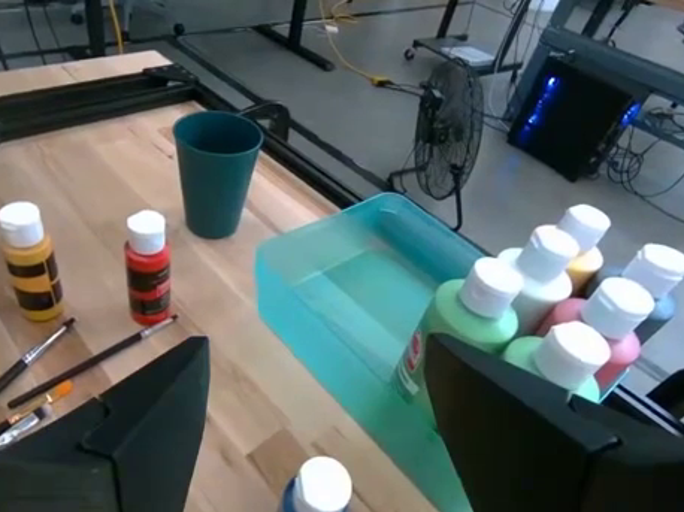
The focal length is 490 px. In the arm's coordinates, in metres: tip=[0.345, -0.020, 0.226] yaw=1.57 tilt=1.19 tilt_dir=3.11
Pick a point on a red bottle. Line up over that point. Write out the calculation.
Red bottle: at (145, 247)
Spot straight below the gripper: below the image
Gap right in the image ≈ -0.097 m
Gap up in the image ≈ 0.201 m
Image right, in the arm's axes = (cos(yaw), sin(yaw)) = (cos(1.57), sin(1.57)) = (0.001, 1.000)
Image up, in the arm's axes = (-sin(yaw), cos(yaw)) = (-1.000, 0.001)
Move = gap right × image right + gap up × image up = -0.097 × (0.001, 1.000) + 0.201 × (-1.000, 0.001) = (-0.201, -0.097) m
Target = tip + move = (0.345, -0.020) + (-0.201, -0.097) = (0.144, -0.117) m
Distance to move = √((-0.201)² + (-0.097)²) = 0.223 m
Already lined up (within 0.02 m)? 0.223 ≥ 0.02, so no
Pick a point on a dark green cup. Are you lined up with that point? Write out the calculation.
Dark green cup: at (218, 136)
Spot straight below the gripper: below the image
Gap right in the image ≈ -0.060 m
Gap up in the image ≈ 0.377 m
Image right, in the arm's axes = (cos(yaw), sin(yaw)) = (cos(1.57), sin(1.57)) = (0.001, 1.000)
Image up, in the arm's axes = (-sin(yaw), cos(yaw)) = (-1.000, 0.001)
Move = gap right × image right + gap up × image up = -0.060 × (0.001, 1.000) + 0.377 × (-1.000, 0.001) = (-0.377, -0.060) m
Target = tip + move = (0.345, -0.020) + (-0.377, -0.060) = (-0.032, -0.080) m
Distance to move = √((-0.377)² + (-0.060)²) = 0.382 m
Lined up (within 0.02 m)? 0.382 ≥ 0.02, so no
